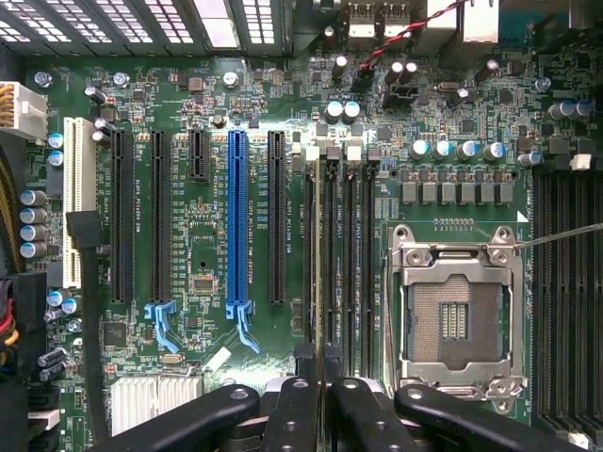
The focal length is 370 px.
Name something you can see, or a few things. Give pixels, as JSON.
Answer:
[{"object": "ram", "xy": [318, 283]}]

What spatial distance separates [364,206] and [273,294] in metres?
0.066

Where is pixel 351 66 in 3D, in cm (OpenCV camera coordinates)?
(2.8, -8.9, 20.0)

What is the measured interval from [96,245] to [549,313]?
24.0 cm

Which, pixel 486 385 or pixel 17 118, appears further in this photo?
pixel 486 385

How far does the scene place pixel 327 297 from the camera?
0.649 feet

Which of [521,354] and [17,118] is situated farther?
[521,354]

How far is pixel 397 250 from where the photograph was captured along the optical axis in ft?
0.653

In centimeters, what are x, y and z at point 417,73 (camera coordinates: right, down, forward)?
(6.4, -8.6, 20.1)

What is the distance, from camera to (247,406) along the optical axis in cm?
9.5

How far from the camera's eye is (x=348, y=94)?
0.201 meters

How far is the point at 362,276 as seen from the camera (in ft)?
0.650

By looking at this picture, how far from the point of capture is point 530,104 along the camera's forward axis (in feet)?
0.664

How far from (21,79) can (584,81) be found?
0.307 m

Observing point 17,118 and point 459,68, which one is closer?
point 17,118

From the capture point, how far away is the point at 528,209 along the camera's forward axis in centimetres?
20.2

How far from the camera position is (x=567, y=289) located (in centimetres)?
20.0

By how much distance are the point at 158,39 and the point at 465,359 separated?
0.751 ft
